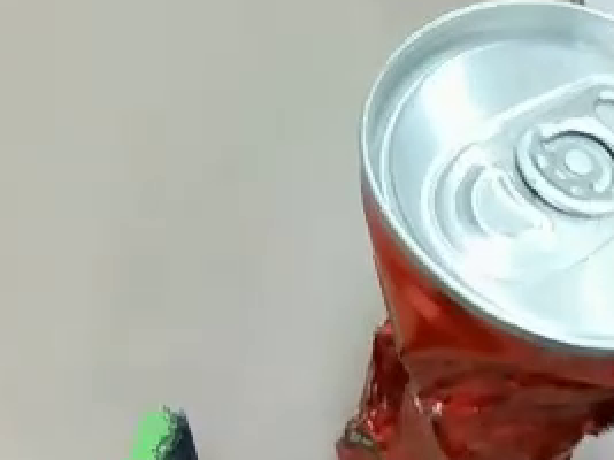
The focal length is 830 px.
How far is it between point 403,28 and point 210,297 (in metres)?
0.100

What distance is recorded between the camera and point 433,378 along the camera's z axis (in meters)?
0.101

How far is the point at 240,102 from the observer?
23.9 cm

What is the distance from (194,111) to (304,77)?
1.33 inches

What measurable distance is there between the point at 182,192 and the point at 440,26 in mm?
139

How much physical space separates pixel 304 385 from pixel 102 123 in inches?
3.89

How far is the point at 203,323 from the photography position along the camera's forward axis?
21.3 centimetres

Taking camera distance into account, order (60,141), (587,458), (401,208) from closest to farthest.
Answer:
(401,208) → (587,458) → (60,141)

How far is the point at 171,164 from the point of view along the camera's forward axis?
23.3 cm

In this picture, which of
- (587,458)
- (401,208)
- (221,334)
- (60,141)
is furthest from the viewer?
(60,141)

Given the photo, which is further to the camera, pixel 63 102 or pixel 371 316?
pixel 63 102

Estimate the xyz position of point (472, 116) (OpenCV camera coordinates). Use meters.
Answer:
(0.019, -0.013, 0.095)

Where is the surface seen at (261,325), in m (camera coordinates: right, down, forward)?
(-0.012, 0.024, 0.212)

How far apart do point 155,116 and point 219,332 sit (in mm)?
69

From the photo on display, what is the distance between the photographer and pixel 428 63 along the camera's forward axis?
0.325ft

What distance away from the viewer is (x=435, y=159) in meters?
0.092

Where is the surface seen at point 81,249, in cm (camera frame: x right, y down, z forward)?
(-6.2, 0.6, 22.4)

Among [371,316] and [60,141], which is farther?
[60,141]

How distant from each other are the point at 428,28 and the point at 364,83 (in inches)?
5.50

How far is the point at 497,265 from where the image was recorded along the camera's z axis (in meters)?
0.084

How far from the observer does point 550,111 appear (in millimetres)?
95

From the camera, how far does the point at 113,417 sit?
205 millimetres
